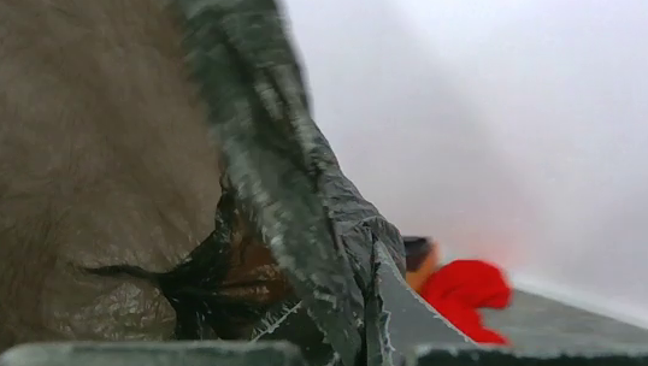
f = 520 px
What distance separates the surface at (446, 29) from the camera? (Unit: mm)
718

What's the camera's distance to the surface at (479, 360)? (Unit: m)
0.033

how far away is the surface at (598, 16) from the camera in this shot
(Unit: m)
0.591

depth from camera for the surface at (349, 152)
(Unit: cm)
94.0

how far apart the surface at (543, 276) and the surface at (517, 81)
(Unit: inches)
12.8

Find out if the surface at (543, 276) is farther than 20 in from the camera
yes

